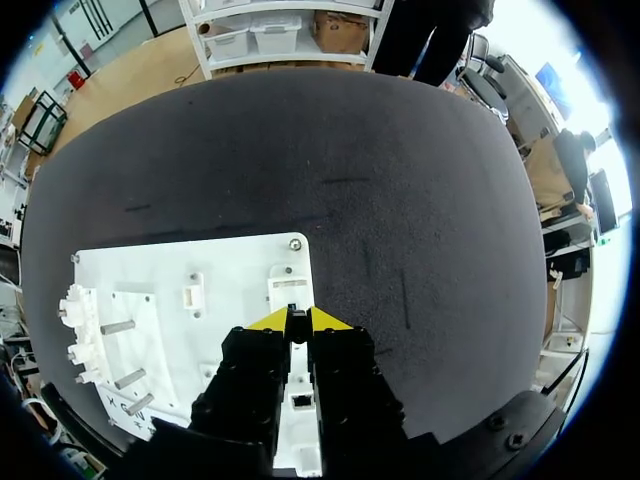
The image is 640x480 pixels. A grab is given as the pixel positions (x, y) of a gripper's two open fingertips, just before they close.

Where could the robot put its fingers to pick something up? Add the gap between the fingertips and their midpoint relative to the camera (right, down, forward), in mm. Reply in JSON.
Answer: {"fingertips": [[178, 295], [214, 298]], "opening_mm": 34, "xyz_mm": [-90, 50, 146]}

